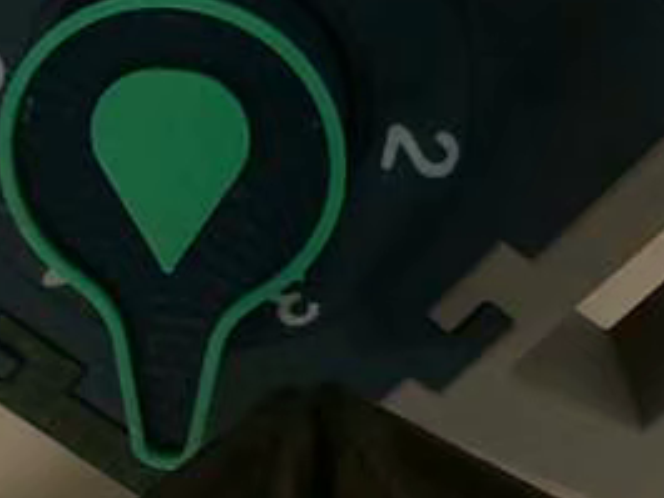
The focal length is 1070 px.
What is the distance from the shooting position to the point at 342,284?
15.3 cm

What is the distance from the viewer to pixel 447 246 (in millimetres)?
150

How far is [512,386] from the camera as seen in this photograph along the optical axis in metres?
0.16

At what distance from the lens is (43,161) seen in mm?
125

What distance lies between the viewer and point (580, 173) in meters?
0.14

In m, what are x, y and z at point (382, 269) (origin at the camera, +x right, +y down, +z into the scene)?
(0.007, 0.003, 0.152)

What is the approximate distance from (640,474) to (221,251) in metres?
0.08

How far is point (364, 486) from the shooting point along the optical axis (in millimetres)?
107

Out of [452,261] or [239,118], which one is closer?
[239,118]

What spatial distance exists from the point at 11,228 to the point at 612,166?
3.32 inches

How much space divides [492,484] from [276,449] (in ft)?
0.08

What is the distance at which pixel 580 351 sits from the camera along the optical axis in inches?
6.71

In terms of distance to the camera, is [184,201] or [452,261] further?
[452,261]

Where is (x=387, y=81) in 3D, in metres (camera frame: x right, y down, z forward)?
(0.007, -0.022, 0.139)

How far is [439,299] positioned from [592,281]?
2.1 centimetres

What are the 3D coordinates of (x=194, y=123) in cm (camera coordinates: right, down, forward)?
(-1.6, -1.4, 12.1)

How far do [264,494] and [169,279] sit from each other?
0.125 ft

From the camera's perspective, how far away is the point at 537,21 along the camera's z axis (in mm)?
135

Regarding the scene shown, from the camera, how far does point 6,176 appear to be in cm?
12.5

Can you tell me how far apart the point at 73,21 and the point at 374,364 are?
0.229ft
